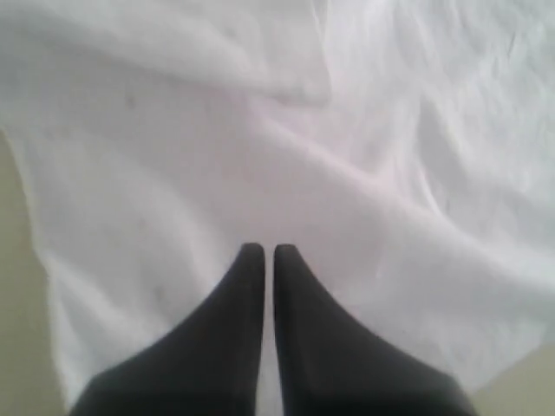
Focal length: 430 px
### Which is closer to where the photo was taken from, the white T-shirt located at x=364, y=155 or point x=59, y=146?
Point x=59, y=146.

